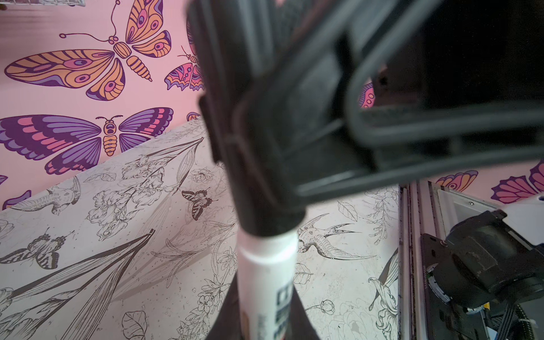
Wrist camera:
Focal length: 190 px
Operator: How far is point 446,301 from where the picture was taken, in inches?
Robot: 11.9 inches from the camera.
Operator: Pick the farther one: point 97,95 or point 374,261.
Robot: Point 97,95 lies farther out.
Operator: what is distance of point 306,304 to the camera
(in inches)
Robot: Its depth is about 11.7 inches.
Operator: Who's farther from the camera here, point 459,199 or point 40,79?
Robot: Point 459,199 is the farther one.
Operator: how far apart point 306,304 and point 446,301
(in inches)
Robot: Roughly 8.8 inches.
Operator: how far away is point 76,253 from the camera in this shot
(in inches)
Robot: The camera is 12.9 inches from point 76,253.
